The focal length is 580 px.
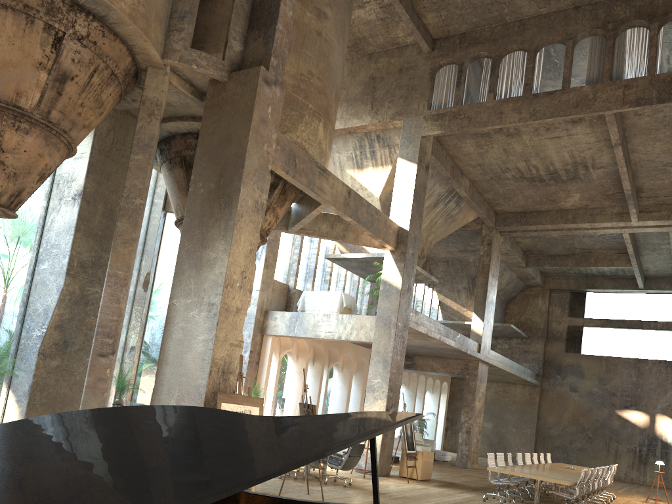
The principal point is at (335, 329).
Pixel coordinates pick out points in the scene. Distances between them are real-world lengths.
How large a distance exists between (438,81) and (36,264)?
11.0 m

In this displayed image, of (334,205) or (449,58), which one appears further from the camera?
(449,58)

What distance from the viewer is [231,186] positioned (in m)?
8.59

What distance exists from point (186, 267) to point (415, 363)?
47.1 ft

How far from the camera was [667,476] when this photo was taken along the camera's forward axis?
25.1 metres

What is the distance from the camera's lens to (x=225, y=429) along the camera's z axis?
1785 millimetres

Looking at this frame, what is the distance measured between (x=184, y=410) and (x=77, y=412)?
15.0 inches

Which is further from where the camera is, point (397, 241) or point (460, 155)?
point (460, 155)

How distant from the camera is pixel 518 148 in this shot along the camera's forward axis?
16.2 metres

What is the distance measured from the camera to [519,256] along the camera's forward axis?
81.5 feet

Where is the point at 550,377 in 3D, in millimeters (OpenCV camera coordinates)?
(10576, 2314, 28380)

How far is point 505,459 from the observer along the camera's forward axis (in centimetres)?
2848

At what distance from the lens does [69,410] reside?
416 inches

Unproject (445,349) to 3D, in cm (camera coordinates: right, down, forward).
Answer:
(358, 64, 1889)

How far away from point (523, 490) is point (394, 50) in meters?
12.5

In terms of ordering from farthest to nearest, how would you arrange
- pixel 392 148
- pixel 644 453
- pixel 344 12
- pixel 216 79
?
pixel 644 453
pixel 392 148
pixel 344 12
pixel 216 79

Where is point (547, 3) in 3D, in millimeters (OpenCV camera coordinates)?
(4982, -7683, 13576)

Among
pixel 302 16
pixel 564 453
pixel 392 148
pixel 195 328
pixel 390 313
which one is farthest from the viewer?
pixel 564 453

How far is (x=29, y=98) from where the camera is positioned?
25.6 ft

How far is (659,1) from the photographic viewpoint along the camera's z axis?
12.6m

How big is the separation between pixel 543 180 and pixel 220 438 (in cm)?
1836

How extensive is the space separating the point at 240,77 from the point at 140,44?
4.90 ft
